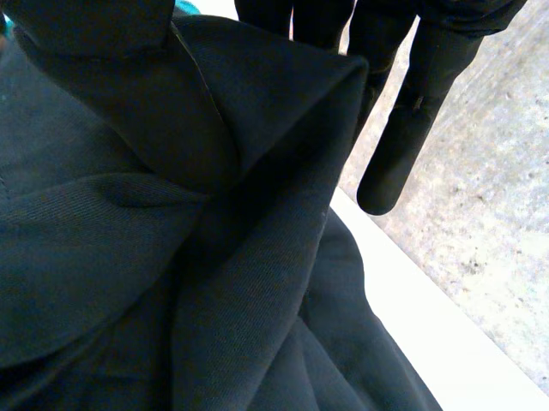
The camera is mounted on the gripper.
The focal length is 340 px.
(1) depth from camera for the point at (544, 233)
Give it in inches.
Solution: 20.8 in
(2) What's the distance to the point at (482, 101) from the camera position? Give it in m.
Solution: 0.570 m
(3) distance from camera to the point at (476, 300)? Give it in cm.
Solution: 58.9 cm
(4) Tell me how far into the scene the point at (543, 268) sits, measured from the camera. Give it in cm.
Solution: 53.0 cm
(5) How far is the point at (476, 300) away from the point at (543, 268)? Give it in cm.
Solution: 11.4 cm
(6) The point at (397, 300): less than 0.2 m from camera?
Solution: no
